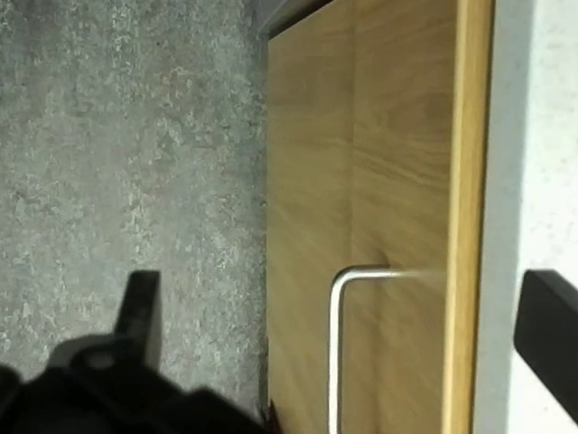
the surface at (11,42) depth (cm):
98.5
lens-to-surface at (250,142) distance (cm):
108.5
depth to the surface at (96,356) (cm):
11.3
the surface at (208,384) depth estimate (cm):
114.5
camera depth of the surface at (517,401) (cm):
25.9
